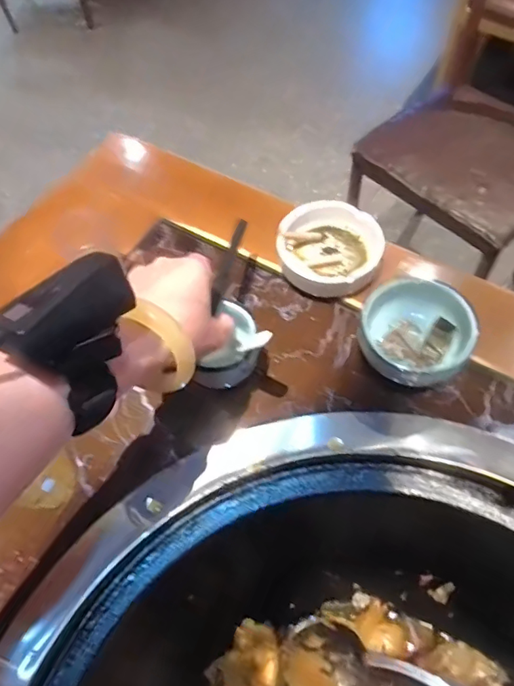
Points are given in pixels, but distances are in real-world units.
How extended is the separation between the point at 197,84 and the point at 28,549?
2.44 m

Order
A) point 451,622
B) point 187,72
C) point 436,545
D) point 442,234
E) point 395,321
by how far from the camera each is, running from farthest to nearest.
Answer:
point 187,72
point 442,234
point 436,545
point 451,622
point 395,321

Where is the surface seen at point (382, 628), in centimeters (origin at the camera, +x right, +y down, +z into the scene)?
(11.7, 26.6, 47.9)

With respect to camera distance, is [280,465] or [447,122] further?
[447,122]

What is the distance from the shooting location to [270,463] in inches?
17.15

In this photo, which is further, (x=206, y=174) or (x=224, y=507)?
(x=206, y=174)

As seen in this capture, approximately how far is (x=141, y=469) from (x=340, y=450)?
6.69 inches

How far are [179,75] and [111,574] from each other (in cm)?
250.8

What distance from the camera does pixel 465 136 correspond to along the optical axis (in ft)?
3.53

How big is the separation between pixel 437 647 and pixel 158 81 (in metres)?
2.59

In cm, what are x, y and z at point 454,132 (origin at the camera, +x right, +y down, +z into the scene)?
(41.8, -44.5, 108.6)

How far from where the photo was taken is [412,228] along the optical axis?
158.6cm

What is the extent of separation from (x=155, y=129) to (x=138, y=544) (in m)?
1.69

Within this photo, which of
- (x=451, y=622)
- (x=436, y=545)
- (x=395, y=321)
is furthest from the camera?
(x=436, y=545)

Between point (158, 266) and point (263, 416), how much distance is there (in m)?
0.17

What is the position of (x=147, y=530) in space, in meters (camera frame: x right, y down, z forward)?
(-0.087, 0.149, 0.409)

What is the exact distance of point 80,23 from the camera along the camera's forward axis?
7.724 ft

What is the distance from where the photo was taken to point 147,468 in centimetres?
43.4

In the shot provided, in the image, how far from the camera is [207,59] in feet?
8.13

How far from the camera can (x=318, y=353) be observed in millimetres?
487

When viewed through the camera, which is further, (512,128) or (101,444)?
(512,128)

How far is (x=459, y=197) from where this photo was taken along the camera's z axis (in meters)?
1.02

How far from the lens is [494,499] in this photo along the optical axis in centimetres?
42.1
